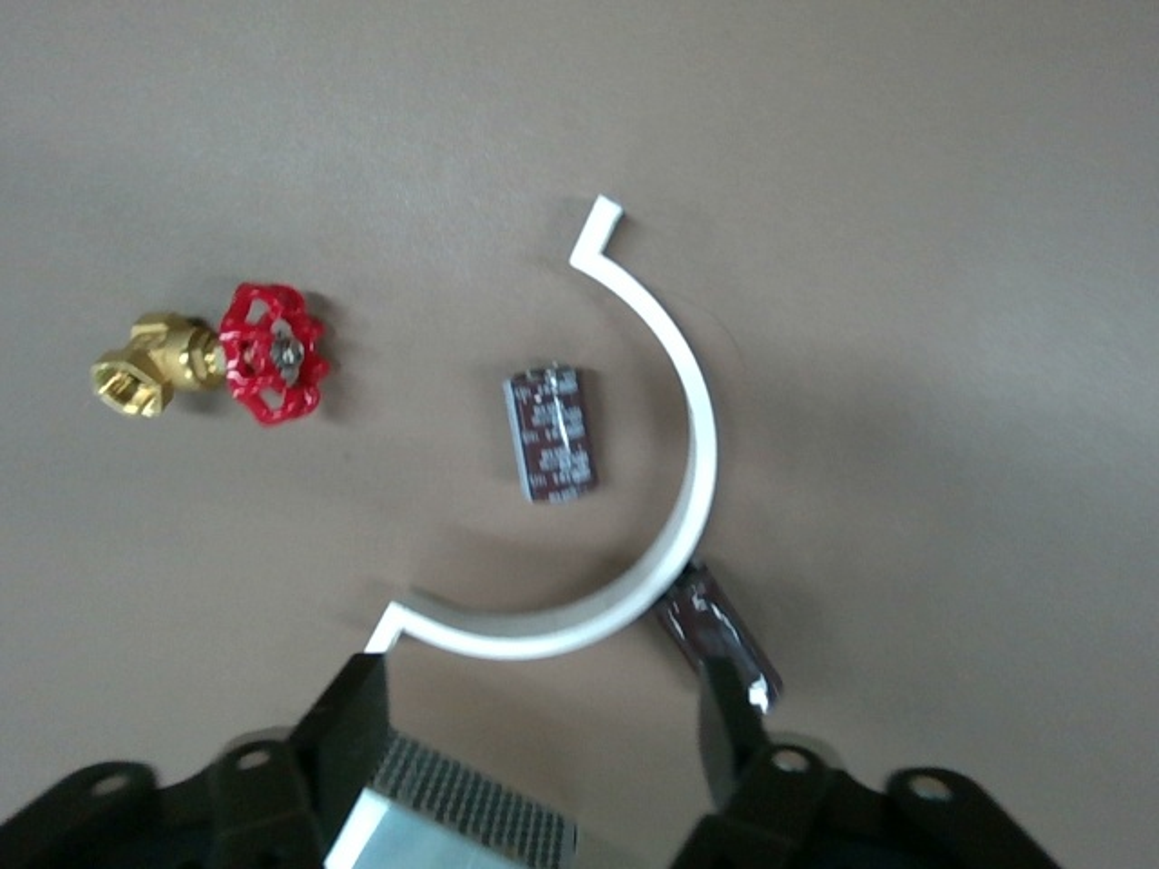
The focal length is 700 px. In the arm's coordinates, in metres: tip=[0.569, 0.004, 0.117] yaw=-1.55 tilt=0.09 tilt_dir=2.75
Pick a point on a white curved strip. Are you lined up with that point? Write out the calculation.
White curved strip: at (573, 625)
Spot straight below the gripper: (571, 540)
Offset right in the picture ~ 0.000 m
Offset up in the picture ~ -0.029 m
Picture right, in the arm's axes = (cos(yaw), sin(yaw)) = (cos(-1.55), sin(-1.55)) = (0.021, -1.000)
Picture up, in the arm's axes = (-sin(yaw), cos(yaw)) = (1.000, 0.021)
Move = offset right * picture right + offset up * picture up = 0.000 * (0.021, -1.000) + (-0.029) * (1.000, 0.021) = (-0.029, -0.001) m
Target = tip + move = (0.569, 0.004) + (-0.029, -0.001) = (0.540, 0.003) m
Distance to move = sqrt((-0.029)**2 + (-0.001)**2) = 0.029 m
Lined up (within 0.02 m)? 0.029 >= 0.02, so no
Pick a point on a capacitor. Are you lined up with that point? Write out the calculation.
Capacitor: at (545, 397)
Spot straight below the gripper: (571, 540)
Offset right in the picture ~ -0.008 m
Offset up in the picture ~ 0.061 m
Picture right, in the arm's axes = (cos(yaw), sin(yaw)) = (cos(-1.55), sin(-1.55)) = (0.021, -1.000)
Picture up, in the arm's axes = (-sin(yaw), cos(yaw)) = (1.000, 0.021)
Move = offset right * picture right + offset up * picture up = -0.008 * (0.021, -1.000) + 0.061 * (1.000, 0.021) = (0.061, 0.009) m
Target = tip + move = (0.569, 0.004) + (0.061, 0.009) = (0.630, 0.013) m
Distance to move = sqrt(0.061**2 + 0.009**2) = 0.062 m
Lined up (within 0.02 m)? 0.062 >= 0.02, so no
